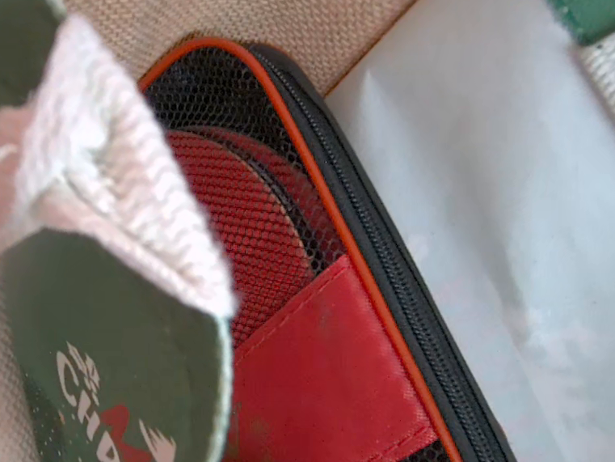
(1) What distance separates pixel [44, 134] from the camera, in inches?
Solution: 2 in
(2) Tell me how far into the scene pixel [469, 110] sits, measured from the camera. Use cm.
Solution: 14 cm
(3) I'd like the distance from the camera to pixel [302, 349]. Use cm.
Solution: 14 cm
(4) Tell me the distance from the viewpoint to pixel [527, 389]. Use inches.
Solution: 6 in
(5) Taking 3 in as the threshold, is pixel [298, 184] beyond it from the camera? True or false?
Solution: true
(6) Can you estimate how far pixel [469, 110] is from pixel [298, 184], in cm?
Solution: 4 cm
